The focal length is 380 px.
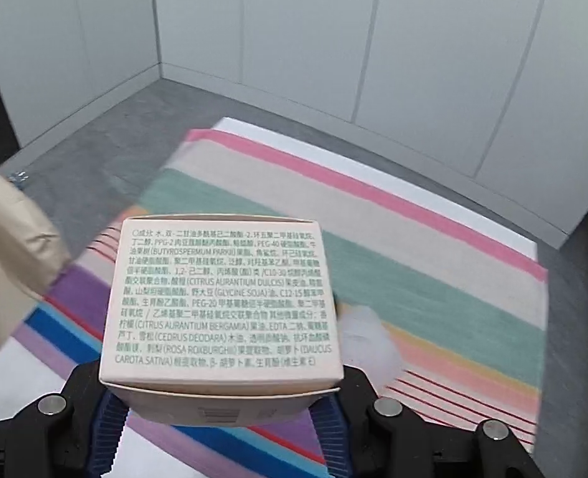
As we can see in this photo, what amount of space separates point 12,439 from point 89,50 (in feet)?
4.795

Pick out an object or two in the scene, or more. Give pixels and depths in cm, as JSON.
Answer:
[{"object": "small cream carton", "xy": [219, 301], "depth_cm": 8.2}, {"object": "striped cloth", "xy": [430, 277], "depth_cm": 44.8}]

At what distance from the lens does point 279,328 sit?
0.268ft

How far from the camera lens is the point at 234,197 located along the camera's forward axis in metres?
0.486

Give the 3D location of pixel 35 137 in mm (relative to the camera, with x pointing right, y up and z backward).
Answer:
(-892, 364, -1086)

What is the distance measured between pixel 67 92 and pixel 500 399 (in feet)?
4.834

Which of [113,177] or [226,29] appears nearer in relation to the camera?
[113,177]

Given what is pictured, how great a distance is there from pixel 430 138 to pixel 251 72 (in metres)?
0.697

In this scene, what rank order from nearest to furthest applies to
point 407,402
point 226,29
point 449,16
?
point 407,402 → point 449,16 → point 226,29

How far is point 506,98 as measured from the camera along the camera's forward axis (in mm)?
977

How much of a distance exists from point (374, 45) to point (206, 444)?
115.4cm

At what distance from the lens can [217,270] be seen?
86 mm

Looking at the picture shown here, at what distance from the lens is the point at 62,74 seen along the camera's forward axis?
3.514 feet

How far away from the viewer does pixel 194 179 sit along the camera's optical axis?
1.624 ft

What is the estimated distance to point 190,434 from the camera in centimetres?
29.6

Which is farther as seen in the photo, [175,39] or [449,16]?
[175,39]

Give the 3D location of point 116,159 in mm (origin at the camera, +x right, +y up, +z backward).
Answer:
(-592, 274, -1177)

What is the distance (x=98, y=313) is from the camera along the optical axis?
13.85 inches
